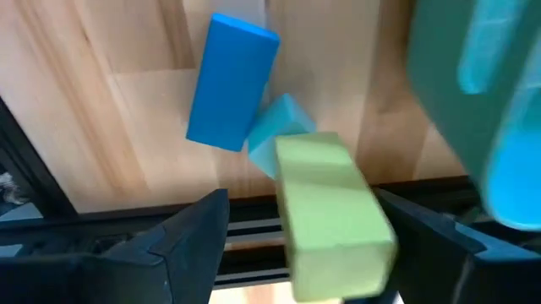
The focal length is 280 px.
**Question:** Would it be false to say the green block located at [333, 214] is to the left of the blue bar located at [232, 80] from the camera's view?
[A] yes
[B] no
**Answer:** A

**Question:** With a depth crop keeping only points farther than some threshold, which of the green block located at [333, 214] or the blue bar located at [232, 80] could be kept while the other is removed?
[A] the green block
[B] the blue bar
**Answer:** B

**Question:** Tearing strips off a print of this image starting at its top, which of the teal cube located at [279, 127] or the blue bar located at [232, 80] is torn away first?
[A] the teal cube
[B] the blue bar
**Answer:** B

**Question:** Suppose a radar at the camera lens pinged once. Would the echo off the green block located at [333, 214] arrive after the echo off the blue bar located at [232, 80]?
[A] yes
[B] no
**Answer:** B

**Question:** Suppose the blue bar located at [232, 80] gets carried past the green block located at [333, 214] to its far side. Would it go left or right across the image?
[A] left
[B] right
**Answer:** B

